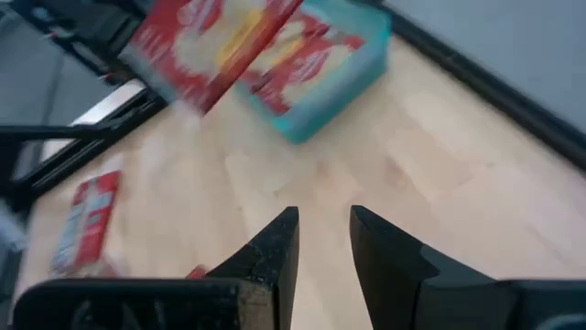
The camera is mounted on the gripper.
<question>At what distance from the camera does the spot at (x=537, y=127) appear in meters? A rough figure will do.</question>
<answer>0.27 meters</answer>
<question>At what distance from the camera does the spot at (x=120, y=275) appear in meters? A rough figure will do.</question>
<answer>0.39 meters</answer>
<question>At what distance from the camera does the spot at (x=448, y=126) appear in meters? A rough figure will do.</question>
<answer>0.32 meters</answer>
